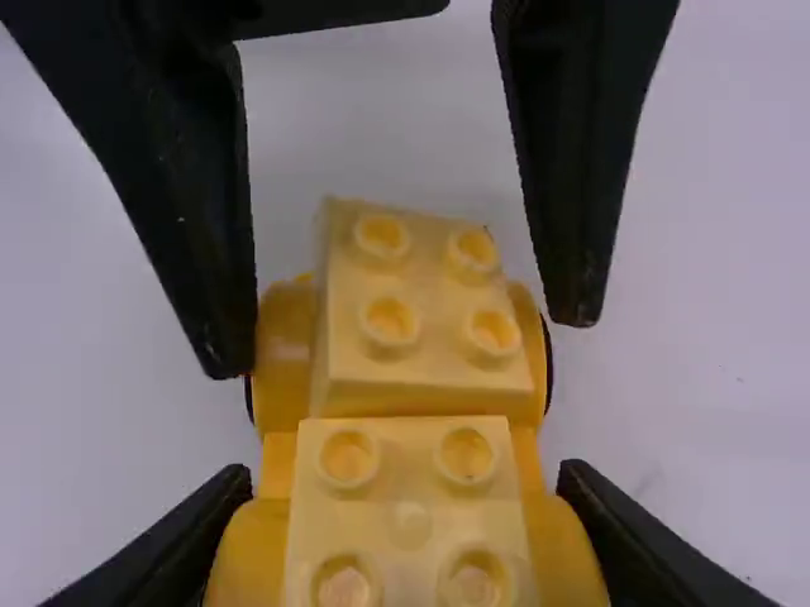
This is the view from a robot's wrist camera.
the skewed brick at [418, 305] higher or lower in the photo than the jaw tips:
higher
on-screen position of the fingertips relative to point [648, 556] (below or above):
above
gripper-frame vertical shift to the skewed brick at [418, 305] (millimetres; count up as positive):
39
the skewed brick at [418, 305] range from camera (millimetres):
79
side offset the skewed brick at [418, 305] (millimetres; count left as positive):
-1
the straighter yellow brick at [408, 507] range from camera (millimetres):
66
